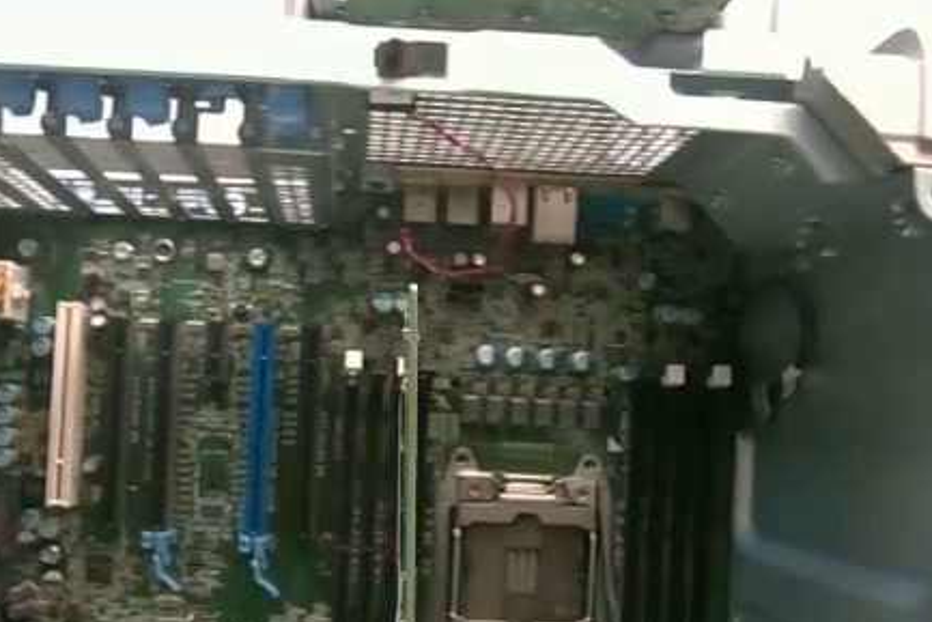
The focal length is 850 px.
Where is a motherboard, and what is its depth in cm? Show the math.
Location: (334, 463)
Endpoints: (18, 539), (716, 497)
Apparent size = √((716 - 18)² + (539 - 497)²) = 699 px
Real size ≈ 30.0 cm
Depth = focal length · real size / apparent size = 850 · 30.0 / 699 = 36.5 cm
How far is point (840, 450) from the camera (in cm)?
29.6
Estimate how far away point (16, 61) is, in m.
0.218
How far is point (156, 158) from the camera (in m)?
0.281
